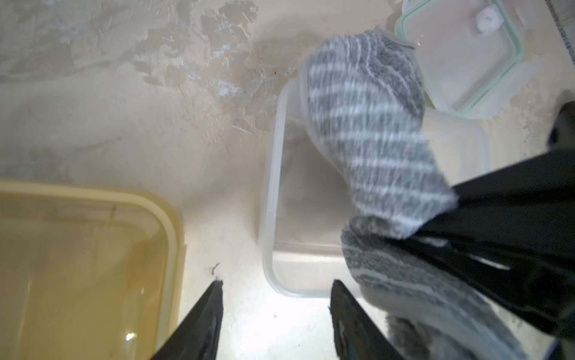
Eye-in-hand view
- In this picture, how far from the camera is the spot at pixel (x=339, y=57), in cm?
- 11.2 cm.
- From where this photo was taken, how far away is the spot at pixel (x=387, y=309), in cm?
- 10.2 cm.
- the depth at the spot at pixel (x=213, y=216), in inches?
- 6.8 in.
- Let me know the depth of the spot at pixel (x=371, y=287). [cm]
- 10.8 cm.
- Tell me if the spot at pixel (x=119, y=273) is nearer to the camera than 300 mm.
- Yes.
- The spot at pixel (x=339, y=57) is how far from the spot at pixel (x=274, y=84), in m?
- 0.093 m.
